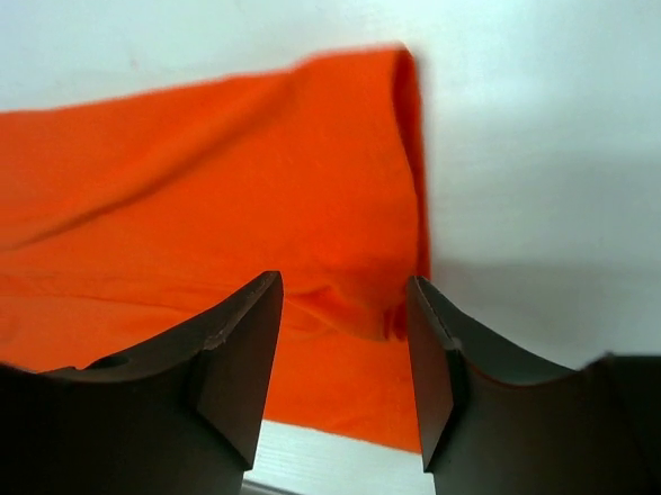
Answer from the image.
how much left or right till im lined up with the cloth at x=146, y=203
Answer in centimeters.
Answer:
12.5 centimeters left.
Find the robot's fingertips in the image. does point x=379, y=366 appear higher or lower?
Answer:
Lower.
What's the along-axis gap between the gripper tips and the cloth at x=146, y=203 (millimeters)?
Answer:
Around 103 millimeters.
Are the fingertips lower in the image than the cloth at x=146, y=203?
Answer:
Yes.
